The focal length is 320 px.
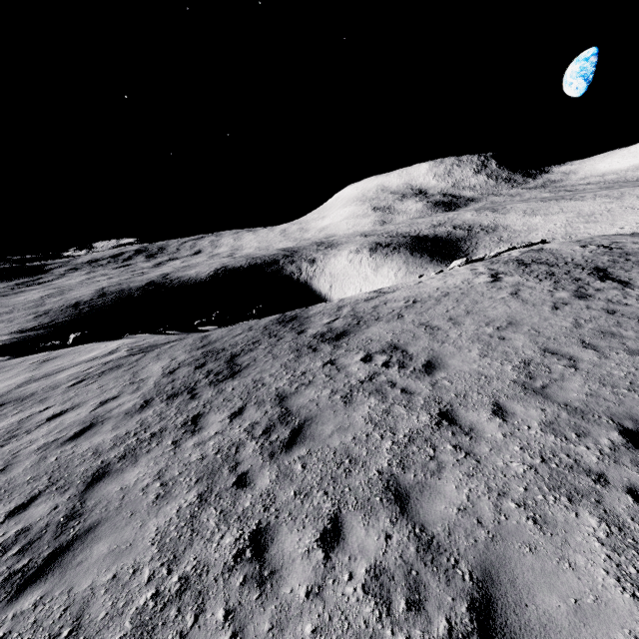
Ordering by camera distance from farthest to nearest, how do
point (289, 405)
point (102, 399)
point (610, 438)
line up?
point (102, 399) > point (289, 405) > point (610, 438)

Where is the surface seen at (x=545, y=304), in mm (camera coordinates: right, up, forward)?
(8411, 576, 11883)

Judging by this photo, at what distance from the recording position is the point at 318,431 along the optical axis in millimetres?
6645

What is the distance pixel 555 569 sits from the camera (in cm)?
357

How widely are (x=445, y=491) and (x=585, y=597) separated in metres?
1.74

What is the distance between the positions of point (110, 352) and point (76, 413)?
6672 mm

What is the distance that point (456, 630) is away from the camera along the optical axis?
126 inches

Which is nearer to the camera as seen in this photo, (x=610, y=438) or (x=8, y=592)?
(x=8, y=592)

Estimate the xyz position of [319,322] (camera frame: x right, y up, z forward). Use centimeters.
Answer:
(-2, -15, 1412)

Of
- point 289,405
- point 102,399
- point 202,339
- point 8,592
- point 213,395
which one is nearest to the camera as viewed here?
point 8,592

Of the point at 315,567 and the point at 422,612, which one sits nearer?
the point at 422,612

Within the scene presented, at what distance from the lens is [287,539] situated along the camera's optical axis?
174 inches

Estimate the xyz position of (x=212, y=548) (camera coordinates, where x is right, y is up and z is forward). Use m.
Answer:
(-1.50, -3.21, 4.47)

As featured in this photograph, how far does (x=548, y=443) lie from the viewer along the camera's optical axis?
5.37m

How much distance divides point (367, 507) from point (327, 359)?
220 inches

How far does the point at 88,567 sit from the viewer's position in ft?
14.7

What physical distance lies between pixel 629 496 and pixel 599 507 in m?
0.48

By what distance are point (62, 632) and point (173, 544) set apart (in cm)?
132

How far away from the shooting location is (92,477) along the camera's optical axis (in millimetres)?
6352

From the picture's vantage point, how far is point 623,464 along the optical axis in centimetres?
475

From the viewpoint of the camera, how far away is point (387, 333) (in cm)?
1147

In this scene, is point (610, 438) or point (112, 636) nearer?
point (112, 636)

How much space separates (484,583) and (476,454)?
6.90ft
